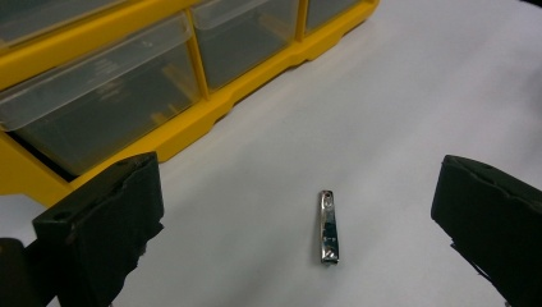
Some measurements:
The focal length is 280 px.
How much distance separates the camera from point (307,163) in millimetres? 238 mm.
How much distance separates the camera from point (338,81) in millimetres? 294 mm.
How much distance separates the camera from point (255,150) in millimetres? 244 mm.
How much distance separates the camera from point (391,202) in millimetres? 220 mm.
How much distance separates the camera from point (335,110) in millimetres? 272 mm.
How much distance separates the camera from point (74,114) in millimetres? 167 mm.
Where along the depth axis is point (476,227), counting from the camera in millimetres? 74 mm.
